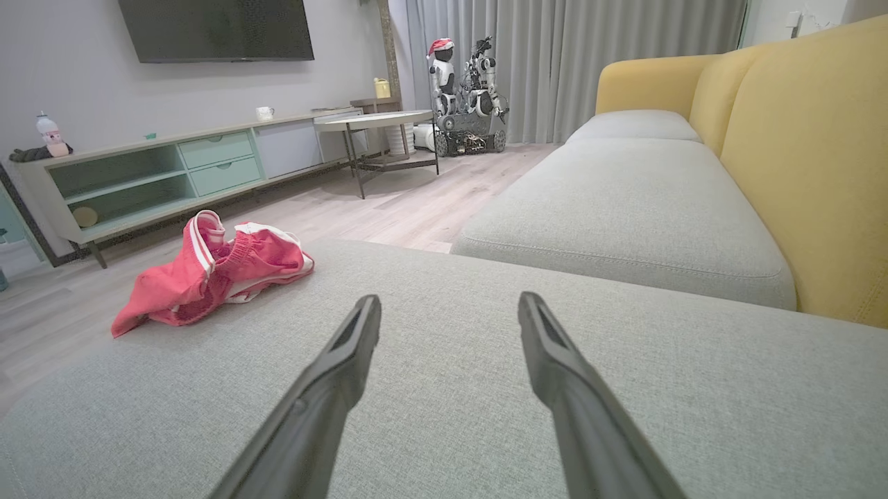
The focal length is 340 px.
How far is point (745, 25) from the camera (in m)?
2.359
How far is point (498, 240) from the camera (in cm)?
63.9
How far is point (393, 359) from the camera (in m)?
0.307
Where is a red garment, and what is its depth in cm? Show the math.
Position in the image: (220, 271)
Opposite edges: (185, 227), (216, 307)
Span in pixels = √((216 − 185)² + (307 − 227)²) = 86 px
True span ≈ 10.7 cm
Depth = focal length × true span ÷ span in pixels = 340 × 10.7 ÷ 86 = 42.3 cm
